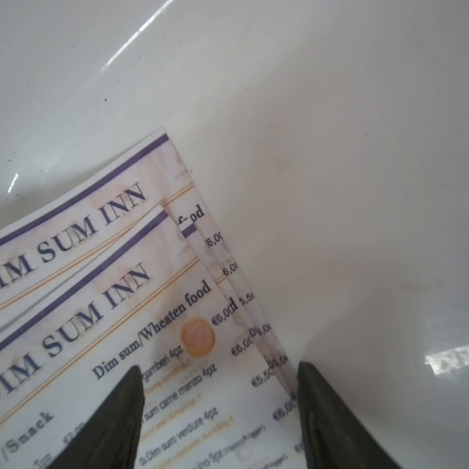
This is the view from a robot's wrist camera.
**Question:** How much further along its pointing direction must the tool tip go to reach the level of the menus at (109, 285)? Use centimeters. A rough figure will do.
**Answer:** The menus at (109, 285) is 2 cm ahead.

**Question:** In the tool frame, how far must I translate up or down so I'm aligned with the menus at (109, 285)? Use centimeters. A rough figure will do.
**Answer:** The gripper should go 2 cm up.

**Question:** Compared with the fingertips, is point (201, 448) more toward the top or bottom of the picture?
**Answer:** Point (201, 448) is nearer the bottom of the picture than the fingertips.

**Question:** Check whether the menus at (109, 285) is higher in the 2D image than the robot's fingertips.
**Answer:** Yes.

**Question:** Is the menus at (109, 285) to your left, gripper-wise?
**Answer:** Yes

